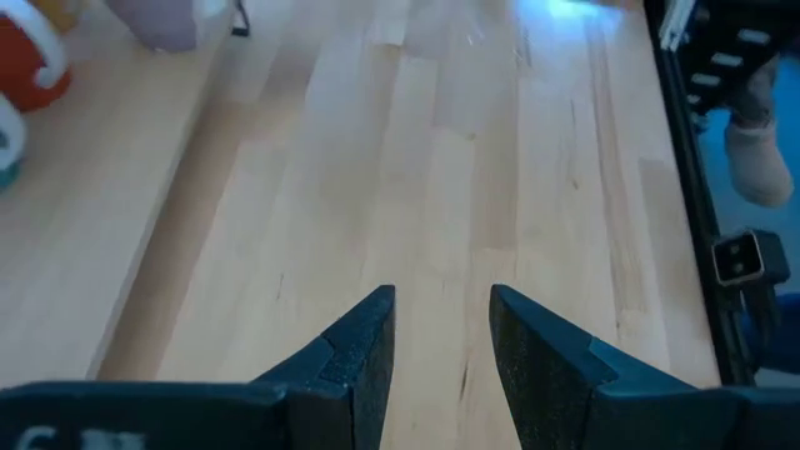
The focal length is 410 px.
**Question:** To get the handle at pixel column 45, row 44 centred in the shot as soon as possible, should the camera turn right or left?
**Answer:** left

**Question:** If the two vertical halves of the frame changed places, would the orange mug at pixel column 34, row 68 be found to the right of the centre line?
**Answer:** yes

